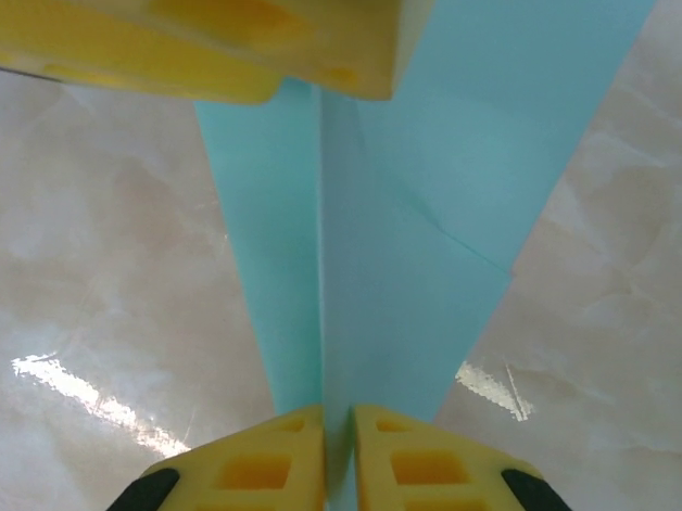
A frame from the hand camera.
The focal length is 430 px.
The range from the camera to the light turquoise paper plane at (405, 246) is 4 in.
The range from the camera to pixel (391, 414) is 3 in.
The range from the camera to pixel (272, 357) is 4 in.
